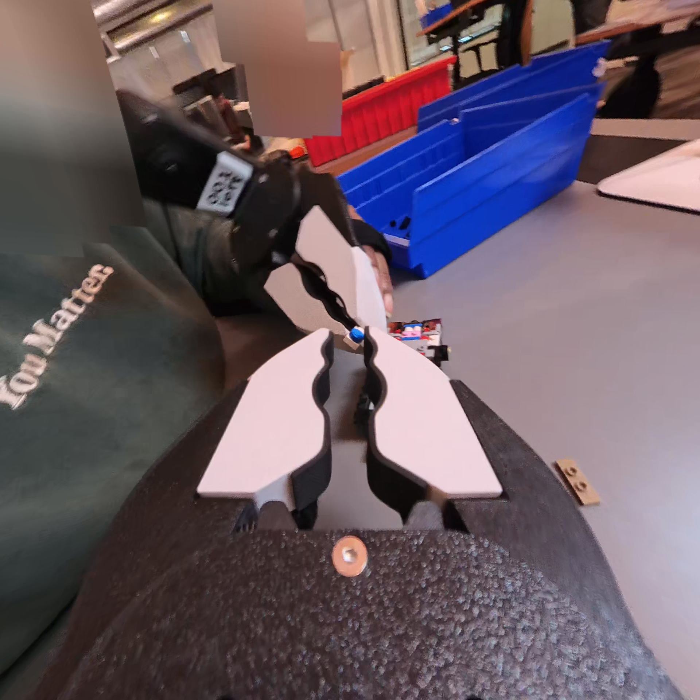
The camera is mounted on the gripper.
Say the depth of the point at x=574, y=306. Looks like 24.6 centimeters.
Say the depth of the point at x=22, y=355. Looks like 18.5 centimeters.
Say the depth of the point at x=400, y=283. Looks like 36.1 centimeters.
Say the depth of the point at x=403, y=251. Looks like 32.5 centimeters.
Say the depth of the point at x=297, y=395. Looks like 8.9 centimeters.
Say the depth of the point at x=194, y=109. Looks like 154.0 centimeters.
